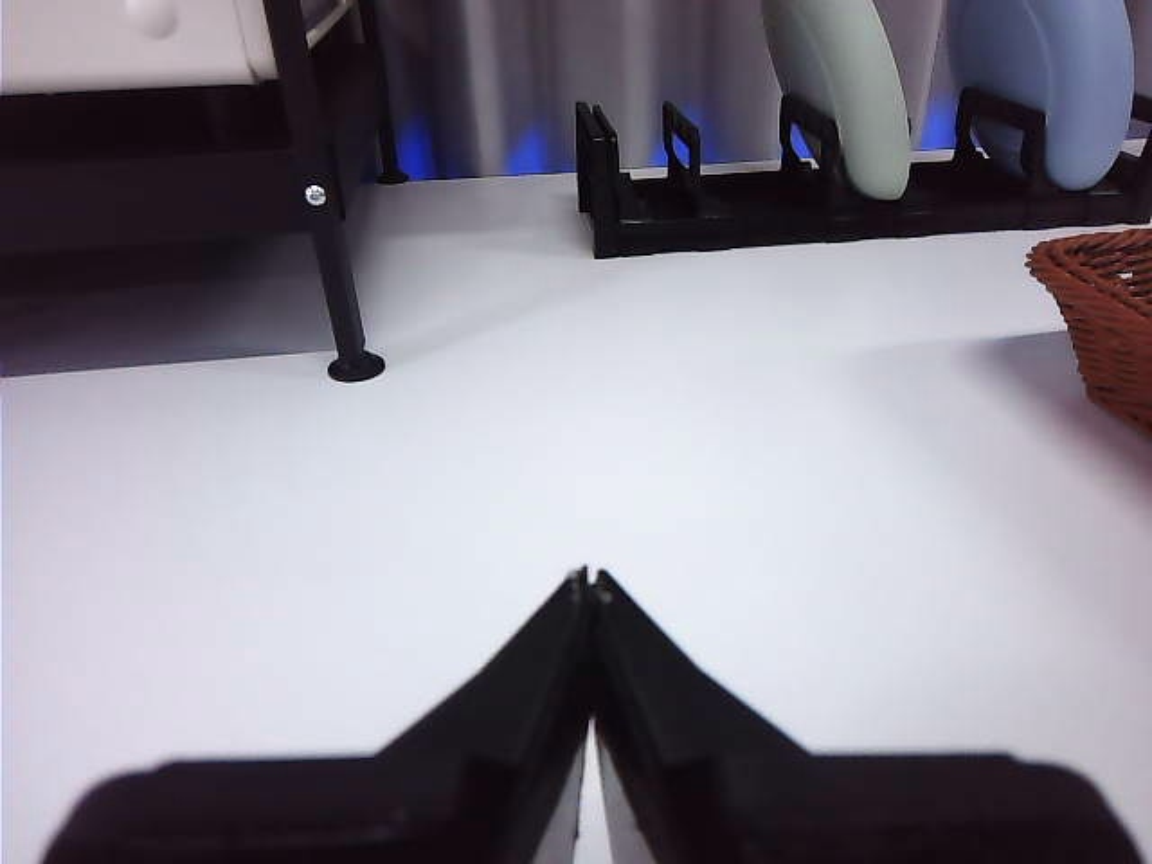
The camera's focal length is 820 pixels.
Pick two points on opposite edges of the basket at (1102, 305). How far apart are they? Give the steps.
True size ~ 7.4 cm
Edge pixels: (1089, 234), (1089, 398)
Size in pixels = 398 - 234 = 164 px
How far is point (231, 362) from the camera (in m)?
0.431
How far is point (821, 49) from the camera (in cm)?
49.6
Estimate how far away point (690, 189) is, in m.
0.582
